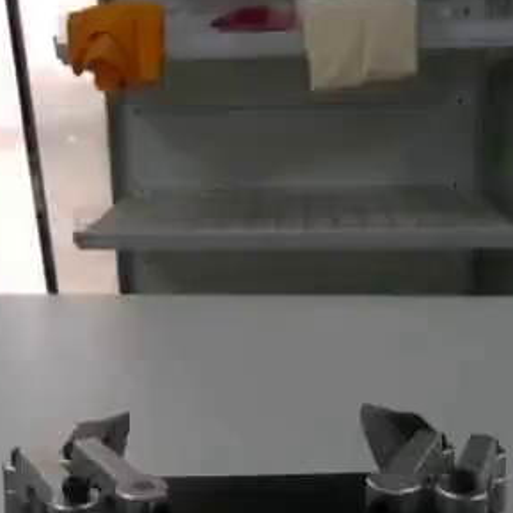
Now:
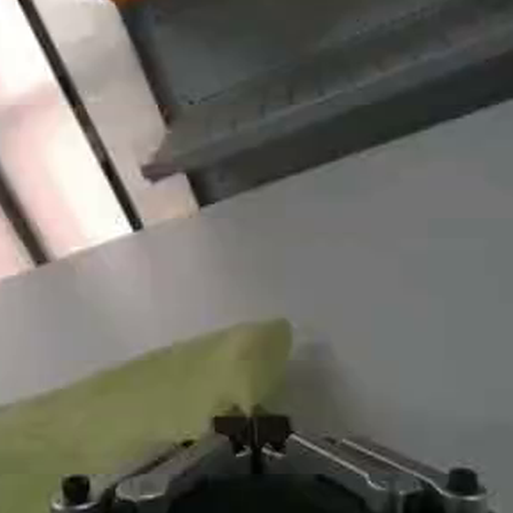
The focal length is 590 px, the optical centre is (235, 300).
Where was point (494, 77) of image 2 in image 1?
[400, 261]
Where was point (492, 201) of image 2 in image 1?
[297, 372]
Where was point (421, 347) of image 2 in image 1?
[186, 464]
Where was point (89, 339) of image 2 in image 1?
out of view
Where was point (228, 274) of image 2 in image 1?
[86, 359]
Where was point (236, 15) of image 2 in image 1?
[206, 133]
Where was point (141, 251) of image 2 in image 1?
[29, 313]
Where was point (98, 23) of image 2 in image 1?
[87, 93]
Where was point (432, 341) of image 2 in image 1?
[195, 462]
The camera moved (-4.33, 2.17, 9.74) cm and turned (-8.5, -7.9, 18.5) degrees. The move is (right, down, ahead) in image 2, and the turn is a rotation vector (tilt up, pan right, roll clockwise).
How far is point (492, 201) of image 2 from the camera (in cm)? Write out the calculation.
Match in image 1: (297, 372)
Lens distortion: small
With the camera's turn undone = (297, 372) rotated by (8.5, 7.9, -18.5) degrees = (385, 249)
Disparity in x = 385 - 492 = -107 px
Pixels from centre = 385 - 235 = 150 px
Depth = (focal length · move right - pixels from centre · move ahead) / disparity = (590 · (-4.33) - 150 · 9.74) / (-107) = (-2554.7 - 1461) / (-107) = -4015.7 / (-107) = 37.5 cm
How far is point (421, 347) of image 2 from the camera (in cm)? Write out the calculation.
Match in image 1: (186, 464)
Lens distortion: small
With the camera's turn undone = (186, 464) rotated by (8.5, 7.9, -18.5) degrees = (306, 368)
Disparity in x = 306 - 421 = -115 px
Pixels from centre = 306 - 235 = 71 px
Depth = (focal length · move right - pixels from centre · move ahead) / disparity = (590 · (-4.33) - 71 · 9.74) / (-115) = (-2554.7 - 691.54) / (-115) = -3246.24 / (-115) = 28.2 cm
